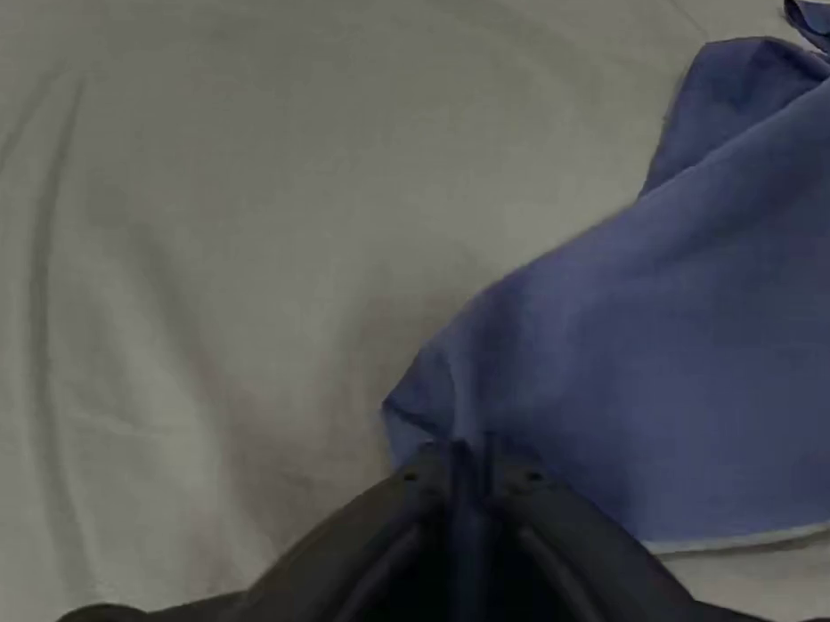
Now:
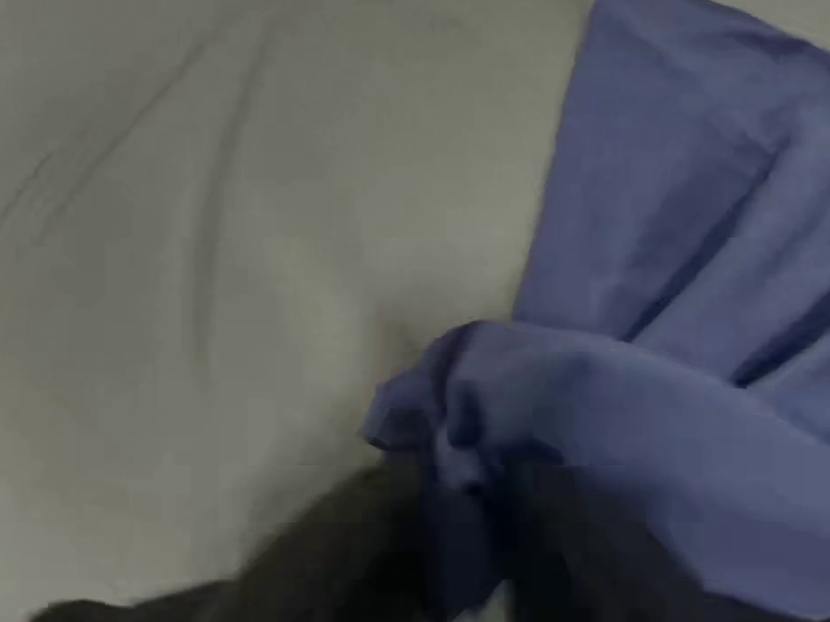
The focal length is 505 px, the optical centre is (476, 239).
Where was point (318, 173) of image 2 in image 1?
[118, 211]
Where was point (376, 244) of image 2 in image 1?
[168, 261]
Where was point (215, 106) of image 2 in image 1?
[35, 178]
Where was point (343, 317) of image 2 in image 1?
[147, 334]
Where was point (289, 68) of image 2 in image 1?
[92, 121]
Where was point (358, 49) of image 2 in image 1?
[150, 83]
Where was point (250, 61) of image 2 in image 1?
[61, 127]
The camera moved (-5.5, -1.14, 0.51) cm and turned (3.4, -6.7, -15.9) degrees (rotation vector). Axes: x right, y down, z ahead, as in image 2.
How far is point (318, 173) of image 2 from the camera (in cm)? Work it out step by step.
In image 1: (118, 211)
Lens distortion: too large to triangulate
Depth by eye ≈ 17.5 cm
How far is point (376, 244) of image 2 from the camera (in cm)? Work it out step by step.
In image 1: (168, 261)
Lens distortion: too large to triangulate
Depth by eye ≈ 16.0 cm
